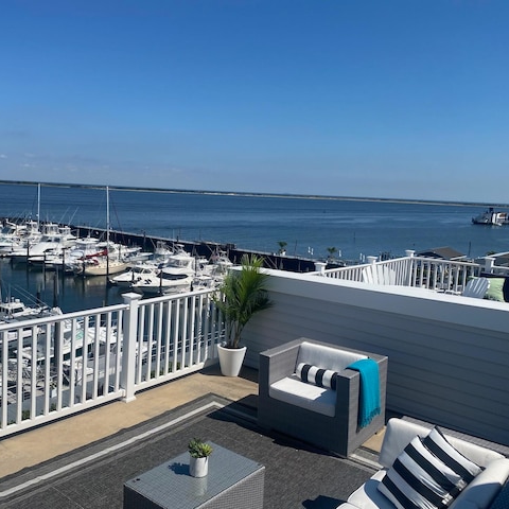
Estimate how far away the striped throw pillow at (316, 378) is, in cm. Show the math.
Edge pixels: (295, 370), (336, 381)
Real size: about 32.4 cm
Size in pixels = sqrt((336 - 295)^2 + (381 - 370)^2) = 42 px
Focal length: about 490 px
Depth = focal length * real size / size in pixels = 490 * 32.4 / 42 = 378.0 cm
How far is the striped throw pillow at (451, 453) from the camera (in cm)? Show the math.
Edge pixels: (427, 434), (474, 477)
Real size: about 29.7 cm
Size in pixels = sqrt((474 - 427)^2 + (477 - 434)^2) = 64 px
Depth = focal length * real size / size in pixels = 490 * 29.7 / 64 = 227.4 cm
